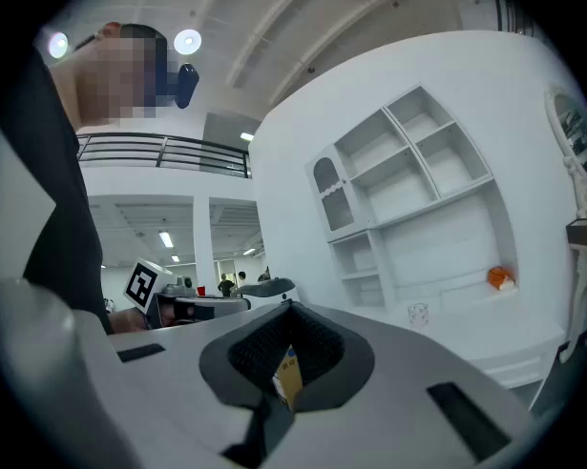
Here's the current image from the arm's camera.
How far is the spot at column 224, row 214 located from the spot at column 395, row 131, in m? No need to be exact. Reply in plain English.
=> From the spot at column 224, row 214 to the spot at column 395, row 131 it is 2.94 meters.
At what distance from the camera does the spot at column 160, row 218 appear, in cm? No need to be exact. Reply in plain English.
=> The spot at column 160, row 218 is at a depth of 222 centimeters.
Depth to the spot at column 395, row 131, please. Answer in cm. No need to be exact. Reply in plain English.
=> Measured from the camera, the spot at column 395, row 131 is 68 centimeters away.
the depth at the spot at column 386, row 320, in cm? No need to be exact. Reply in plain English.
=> In camera coordinates, the spot at column 386, row 320 has a depth of 62 centimeters.
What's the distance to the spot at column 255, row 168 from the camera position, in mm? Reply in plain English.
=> The spot at column 255, row 168 appears at a camera distance of 2335 millimeters.
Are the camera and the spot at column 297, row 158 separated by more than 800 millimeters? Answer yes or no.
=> Yes
